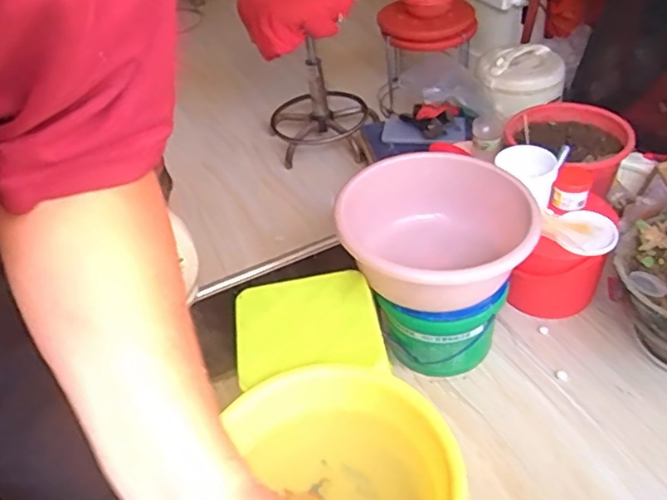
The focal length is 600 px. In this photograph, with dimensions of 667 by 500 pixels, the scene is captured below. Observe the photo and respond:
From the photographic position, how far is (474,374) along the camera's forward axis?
1.26m

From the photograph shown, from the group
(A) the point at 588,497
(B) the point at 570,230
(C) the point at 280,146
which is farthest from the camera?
(C) the point at 280,146

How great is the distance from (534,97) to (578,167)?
393 millimetres

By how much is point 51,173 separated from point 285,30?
1577mm

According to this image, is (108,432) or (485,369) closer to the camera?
(108,432)

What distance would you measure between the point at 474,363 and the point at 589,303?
0.998ft

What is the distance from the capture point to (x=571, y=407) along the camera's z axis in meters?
1.16

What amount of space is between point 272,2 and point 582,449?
1.40m

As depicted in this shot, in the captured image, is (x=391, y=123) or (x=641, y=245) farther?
(x=391, y=123)

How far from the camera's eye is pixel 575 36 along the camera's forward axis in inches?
82.54

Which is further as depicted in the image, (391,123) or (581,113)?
(391,123)

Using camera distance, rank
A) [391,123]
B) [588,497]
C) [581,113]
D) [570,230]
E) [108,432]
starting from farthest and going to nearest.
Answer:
1. [391,123]
2. [581,113]
3. [570,230]
4. [588,497]
5. [108,432]

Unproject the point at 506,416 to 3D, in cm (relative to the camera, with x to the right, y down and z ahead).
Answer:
(34.4, 33.1, 116.5)

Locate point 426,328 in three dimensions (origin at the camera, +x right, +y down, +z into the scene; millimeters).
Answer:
(182, 154, 1157)

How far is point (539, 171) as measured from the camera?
124.1 centimetres

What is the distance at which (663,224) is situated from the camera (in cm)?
122.6

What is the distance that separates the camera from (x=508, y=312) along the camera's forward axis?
1363mm

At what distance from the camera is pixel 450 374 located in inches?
48.40

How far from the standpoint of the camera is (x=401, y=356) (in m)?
1.25

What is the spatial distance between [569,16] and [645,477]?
1665mm

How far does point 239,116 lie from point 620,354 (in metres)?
1.61

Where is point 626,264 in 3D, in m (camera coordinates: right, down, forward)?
(0.596, 0.029, 1.179)

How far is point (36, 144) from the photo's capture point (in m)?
0.24
